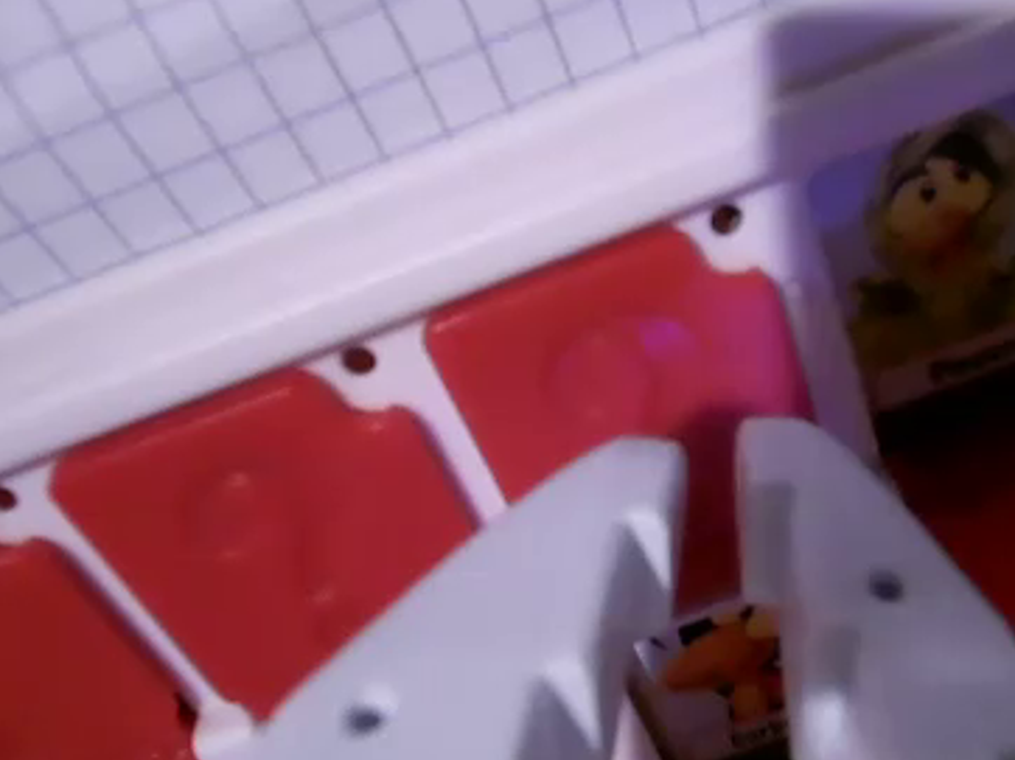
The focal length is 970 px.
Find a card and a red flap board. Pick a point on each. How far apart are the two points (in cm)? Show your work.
Card: pixel (963, 228), depth ~ 8.4 cm
Red flap board: pixel (270, 514), depth ~ 7.9 cm
Gap in the image plane ~ 6.3 cm
Depth gap = 8.4 - 7.9 = 0.5 cm
Distance = sqrt(gap in the image plane**2 + depth gap**2) = sqrt(6.3**2 + 0.5**2) = 6.3 cm
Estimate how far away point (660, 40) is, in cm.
6.8
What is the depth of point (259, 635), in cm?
8.4
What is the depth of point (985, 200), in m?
0.083
